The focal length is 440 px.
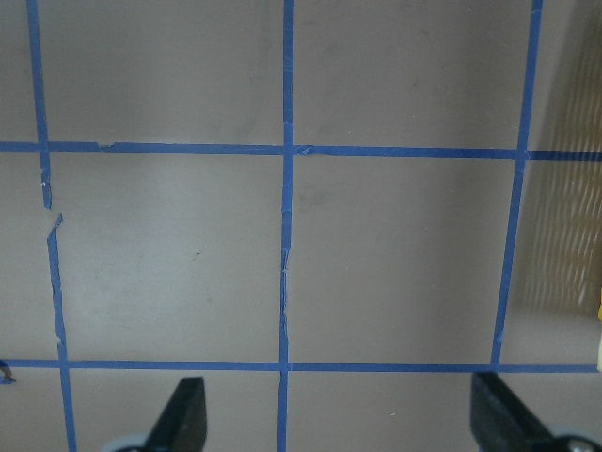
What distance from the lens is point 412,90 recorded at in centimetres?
43.0

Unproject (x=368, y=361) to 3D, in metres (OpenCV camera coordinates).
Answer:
(0.073, 0.151, 0.491)

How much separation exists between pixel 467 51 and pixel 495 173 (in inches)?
4.90

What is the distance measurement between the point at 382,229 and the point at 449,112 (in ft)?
0.440

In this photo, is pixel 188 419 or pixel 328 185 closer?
pixel 188 419

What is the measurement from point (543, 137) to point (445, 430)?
1.131 ft

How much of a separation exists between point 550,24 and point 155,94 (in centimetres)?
38.8

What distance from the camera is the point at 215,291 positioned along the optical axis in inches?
18.53

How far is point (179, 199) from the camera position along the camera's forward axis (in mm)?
449

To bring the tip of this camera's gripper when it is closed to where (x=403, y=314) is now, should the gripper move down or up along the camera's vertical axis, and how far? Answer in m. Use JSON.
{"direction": "down", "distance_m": 0.040}

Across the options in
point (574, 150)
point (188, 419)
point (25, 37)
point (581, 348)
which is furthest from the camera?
point (581, 348)

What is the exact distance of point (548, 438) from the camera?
0.110 meters

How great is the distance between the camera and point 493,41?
0.422 meters

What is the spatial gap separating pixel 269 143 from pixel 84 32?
0.203 meters

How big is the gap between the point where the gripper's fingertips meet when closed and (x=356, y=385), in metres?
0.362

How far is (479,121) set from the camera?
438 millimetres

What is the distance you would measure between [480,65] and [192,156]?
297 millimetres

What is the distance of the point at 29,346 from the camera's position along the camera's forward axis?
48.0cm

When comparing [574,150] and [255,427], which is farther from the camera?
[255,427]

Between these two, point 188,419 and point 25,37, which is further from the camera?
point 25,37

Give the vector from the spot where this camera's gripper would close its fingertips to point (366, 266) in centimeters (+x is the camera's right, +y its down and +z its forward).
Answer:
(5.6, -1.4, 30.8)

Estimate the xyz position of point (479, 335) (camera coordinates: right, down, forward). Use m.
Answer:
(0.196, 0.122, 0.487)

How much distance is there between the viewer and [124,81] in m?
0.423

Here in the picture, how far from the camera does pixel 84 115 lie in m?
0.429

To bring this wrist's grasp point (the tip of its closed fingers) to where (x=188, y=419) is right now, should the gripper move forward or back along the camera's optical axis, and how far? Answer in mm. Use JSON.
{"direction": "back", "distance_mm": 37}

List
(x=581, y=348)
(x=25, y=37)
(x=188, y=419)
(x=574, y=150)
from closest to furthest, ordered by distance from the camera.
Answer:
(x=188, y=419), (x=25, y=37), (x=574, y=150), (x=581, y=348)

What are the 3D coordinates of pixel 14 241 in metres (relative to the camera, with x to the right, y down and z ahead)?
(-0.301, 0.016, 0.455)
